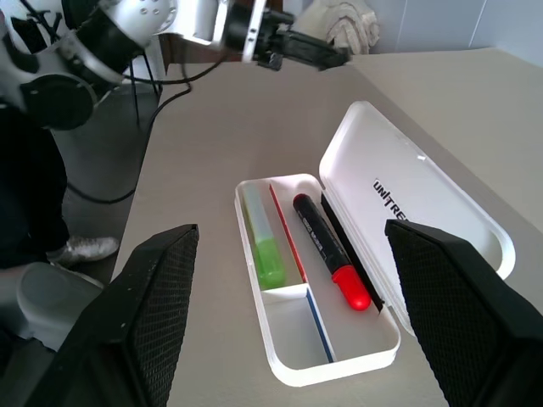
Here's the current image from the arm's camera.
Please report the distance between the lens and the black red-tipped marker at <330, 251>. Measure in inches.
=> 10.9
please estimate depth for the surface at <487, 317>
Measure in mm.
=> 60
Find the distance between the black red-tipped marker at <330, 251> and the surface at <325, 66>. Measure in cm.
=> 20.4
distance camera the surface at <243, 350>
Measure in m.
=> 0.228
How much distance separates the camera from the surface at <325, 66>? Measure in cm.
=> 35.7
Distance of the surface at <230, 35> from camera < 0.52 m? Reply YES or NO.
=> YES
